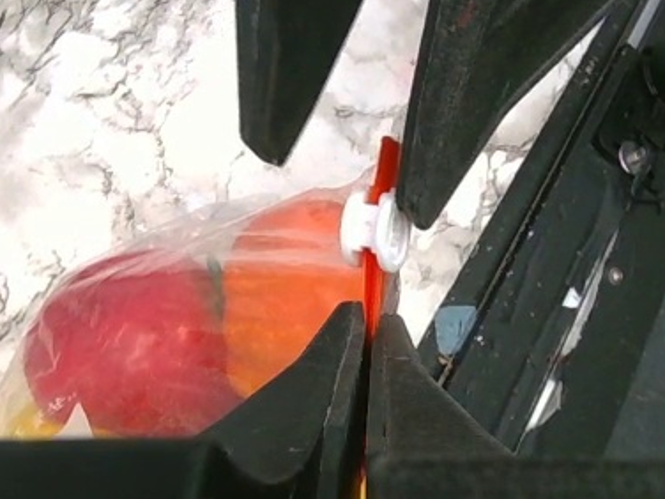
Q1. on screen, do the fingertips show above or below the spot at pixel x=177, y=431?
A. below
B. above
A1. B.

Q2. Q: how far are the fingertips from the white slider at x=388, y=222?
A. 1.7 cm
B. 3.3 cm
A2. B.

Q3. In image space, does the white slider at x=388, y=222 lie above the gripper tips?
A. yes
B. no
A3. A.

